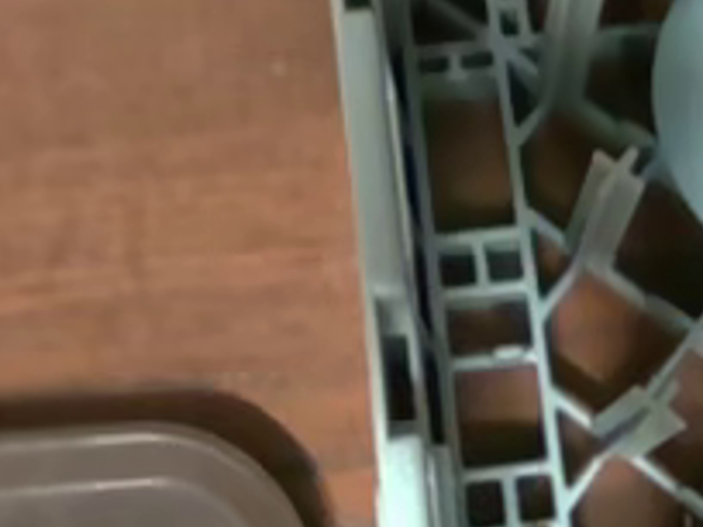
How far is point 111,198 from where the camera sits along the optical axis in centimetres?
35.5

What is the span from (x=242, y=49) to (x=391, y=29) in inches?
2.83

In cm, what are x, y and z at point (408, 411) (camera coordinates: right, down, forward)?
(1.3, 3.0, 23.5)

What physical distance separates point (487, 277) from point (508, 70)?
6.8cm

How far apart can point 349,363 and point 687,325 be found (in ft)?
0.32

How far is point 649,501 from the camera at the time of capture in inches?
12.09

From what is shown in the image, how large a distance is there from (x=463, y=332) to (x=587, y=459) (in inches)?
2.00

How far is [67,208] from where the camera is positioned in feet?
1.17

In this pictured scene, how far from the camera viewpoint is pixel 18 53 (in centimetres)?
37.0

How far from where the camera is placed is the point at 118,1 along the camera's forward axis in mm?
371

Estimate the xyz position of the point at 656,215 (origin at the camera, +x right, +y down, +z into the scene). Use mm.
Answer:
(91, -14, 321)

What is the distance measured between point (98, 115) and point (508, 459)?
16.6 centimetres

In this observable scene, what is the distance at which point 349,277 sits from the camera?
340 millimetres

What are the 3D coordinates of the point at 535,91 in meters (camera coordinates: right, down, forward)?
(0.057, -0.053, 0.336)

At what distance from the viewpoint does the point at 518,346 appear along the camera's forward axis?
31.8 cm

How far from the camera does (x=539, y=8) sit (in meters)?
0.34

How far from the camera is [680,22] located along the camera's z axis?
0.905ft

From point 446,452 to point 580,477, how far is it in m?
0.05
